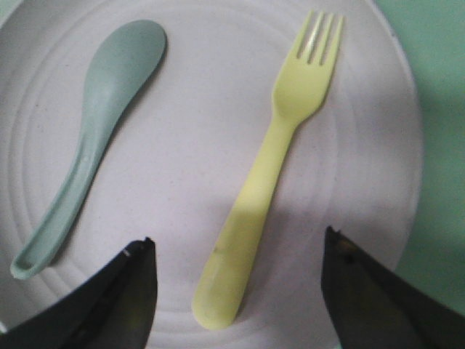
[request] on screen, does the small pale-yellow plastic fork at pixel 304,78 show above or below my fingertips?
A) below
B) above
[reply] B)
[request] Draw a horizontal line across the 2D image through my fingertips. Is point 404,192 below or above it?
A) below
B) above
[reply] B)
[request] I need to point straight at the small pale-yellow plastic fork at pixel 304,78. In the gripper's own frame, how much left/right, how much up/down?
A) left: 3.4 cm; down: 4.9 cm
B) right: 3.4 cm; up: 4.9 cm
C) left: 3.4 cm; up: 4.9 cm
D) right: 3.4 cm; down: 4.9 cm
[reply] B)
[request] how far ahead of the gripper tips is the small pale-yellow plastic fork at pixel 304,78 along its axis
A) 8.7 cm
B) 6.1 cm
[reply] A)
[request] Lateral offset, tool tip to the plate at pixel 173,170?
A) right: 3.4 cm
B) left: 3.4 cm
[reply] B)
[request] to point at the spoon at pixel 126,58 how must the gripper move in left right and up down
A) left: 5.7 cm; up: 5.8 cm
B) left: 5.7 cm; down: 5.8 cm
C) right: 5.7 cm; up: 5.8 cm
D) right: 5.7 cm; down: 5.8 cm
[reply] A)
